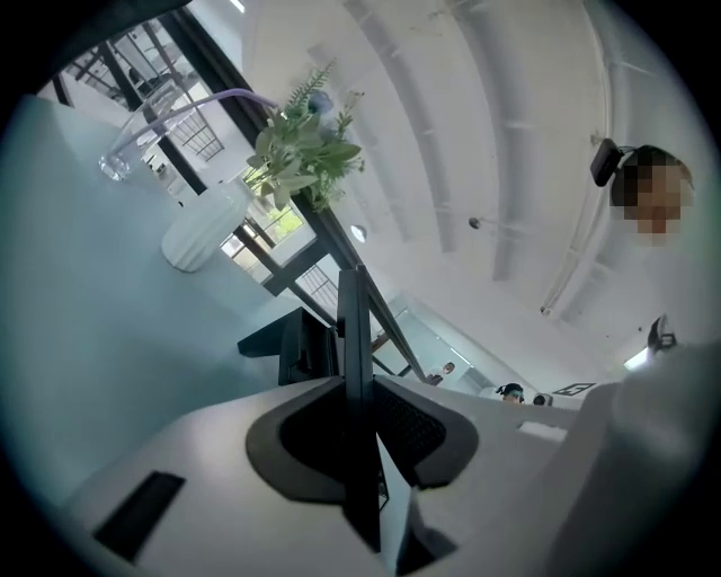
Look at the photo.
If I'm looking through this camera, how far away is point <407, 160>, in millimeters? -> 2927 millimeters.
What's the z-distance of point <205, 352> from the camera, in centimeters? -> Maybe 11.9 centimeters.
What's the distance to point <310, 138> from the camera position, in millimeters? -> Close to 178 millimeters.
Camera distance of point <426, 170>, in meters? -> 2.750 meters from the camera.
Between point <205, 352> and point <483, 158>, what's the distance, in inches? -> Around 126.7 inches, point to point.
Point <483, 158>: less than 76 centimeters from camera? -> No
